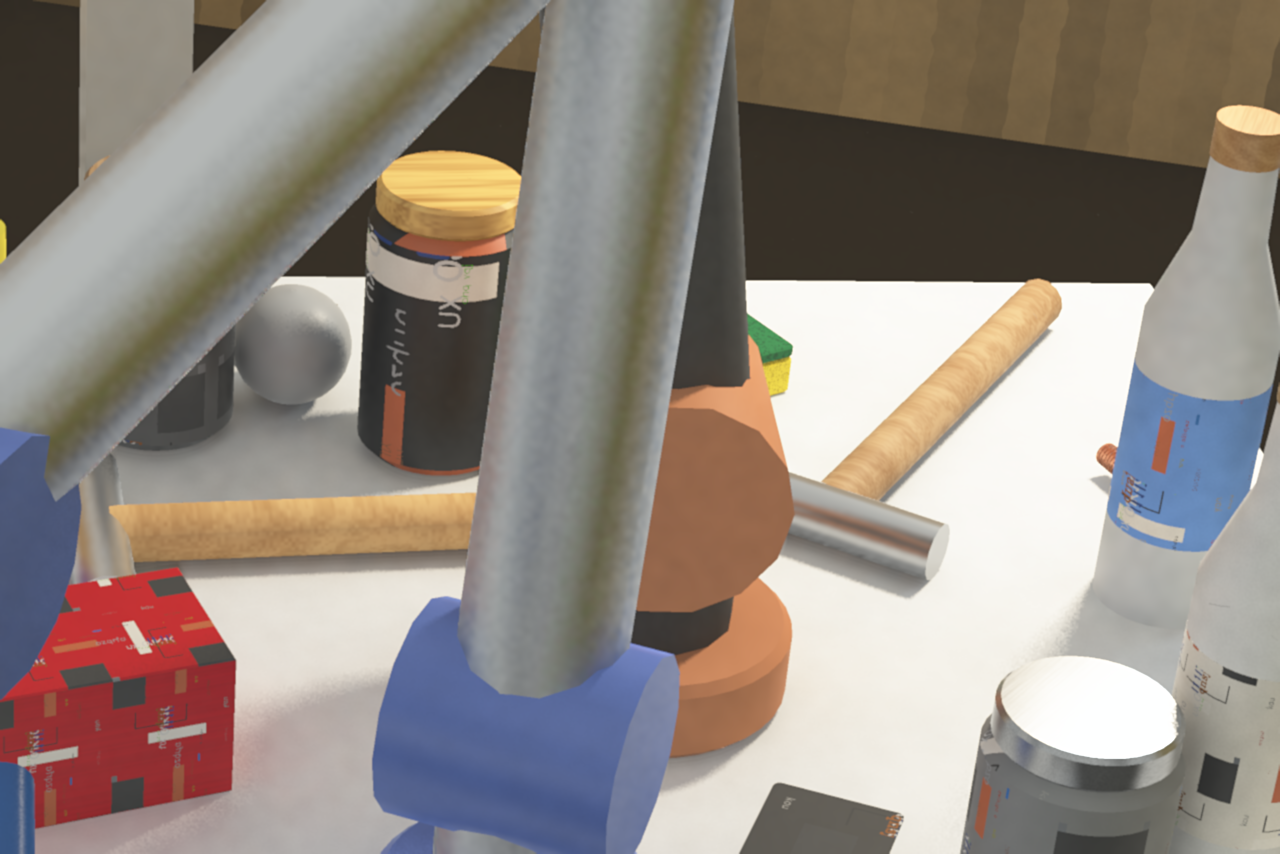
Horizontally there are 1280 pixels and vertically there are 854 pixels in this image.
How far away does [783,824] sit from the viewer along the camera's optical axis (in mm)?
1244

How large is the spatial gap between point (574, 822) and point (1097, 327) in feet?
2.190

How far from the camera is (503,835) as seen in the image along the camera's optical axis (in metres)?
1.092

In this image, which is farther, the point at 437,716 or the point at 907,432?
the point at 907,432

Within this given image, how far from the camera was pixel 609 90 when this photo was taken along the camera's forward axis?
1009mm

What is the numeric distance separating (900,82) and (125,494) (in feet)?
7.915

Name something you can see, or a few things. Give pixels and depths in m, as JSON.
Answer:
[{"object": "jar", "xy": [434, 308], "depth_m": 1.412}]

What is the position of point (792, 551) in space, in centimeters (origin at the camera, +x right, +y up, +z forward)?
(6.9, -5.6, 142.9)

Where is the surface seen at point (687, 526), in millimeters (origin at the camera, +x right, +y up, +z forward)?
(18, -39, 1233)

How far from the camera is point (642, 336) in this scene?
104.0 centimetres

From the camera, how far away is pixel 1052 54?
12.099ft

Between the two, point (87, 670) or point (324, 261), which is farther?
point (324, 261)

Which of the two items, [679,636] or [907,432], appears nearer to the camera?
[679,636]

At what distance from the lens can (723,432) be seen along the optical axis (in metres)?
1.214

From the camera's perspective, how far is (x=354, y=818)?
122.4 centimetres

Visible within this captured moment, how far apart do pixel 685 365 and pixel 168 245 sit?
0.346 meters

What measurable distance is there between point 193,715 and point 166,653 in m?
0.026

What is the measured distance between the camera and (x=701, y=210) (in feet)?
3.901
